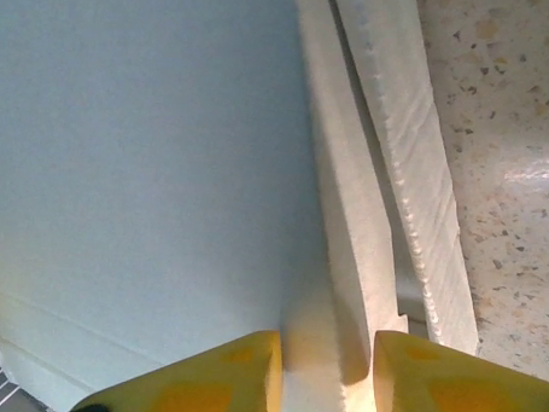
<question>Estimate depth: the spot at pixel (276, 209). Use inches. No need to be exact.</question>
<answer>3 inches.</answer>
<question>Need the closer of the spot at pixel (301, 90) and the spot at pixel (47, 285) to the camera.</question>
<answer>The spot at pixel (301, 90).</answer>
<question>Find the distance between the spot at pixel (47, 285) and the spot at pixel (327, 232). Use inches. No need to be exact.</question>
<answer>5 inches.</answer>
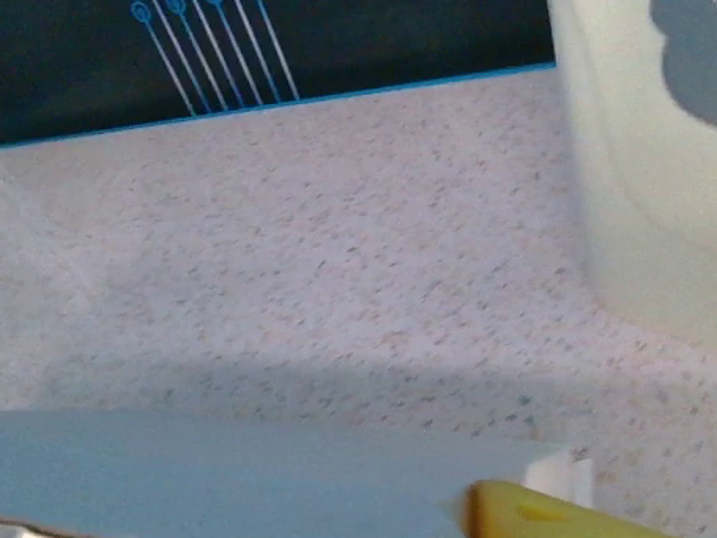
<question>Estimate depth: the spot at pixel (234, 250). Use inches. No need to be exact.</question>
<answer>15 inches.</answer>
<question>Need the closer of the spot at pixel (205, 13) and the spot at pixel (703, 163) to the camera.</question>
<answer>The spot at pixel (703, 163).</answer>
<question>Find the distance between the spot at pixel (35, 194) and the spot at pixel (697, 13). Use inches. No need to be exact.</question>
<answer>20 inches.</answer>
